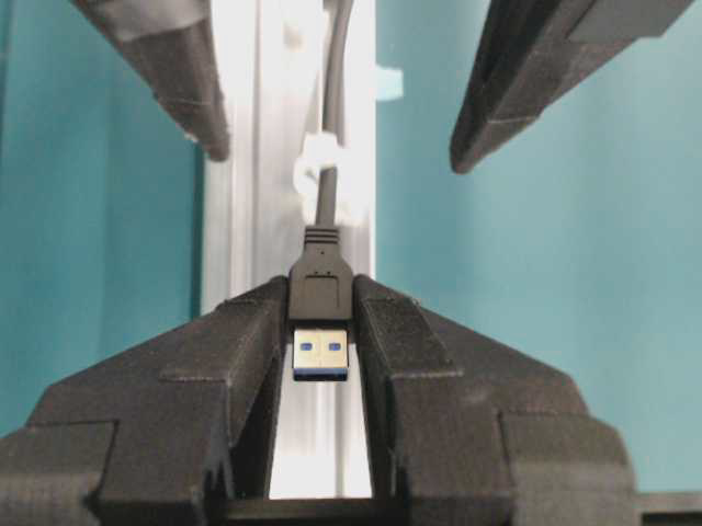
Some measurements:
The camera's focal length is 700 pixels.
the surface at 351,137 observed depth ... 263 mm
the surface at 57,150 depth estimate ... 276 mm
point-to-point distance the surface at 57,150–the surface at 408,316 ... 209 mm
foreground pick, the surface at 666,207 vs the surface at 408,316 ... The surface at 408,316
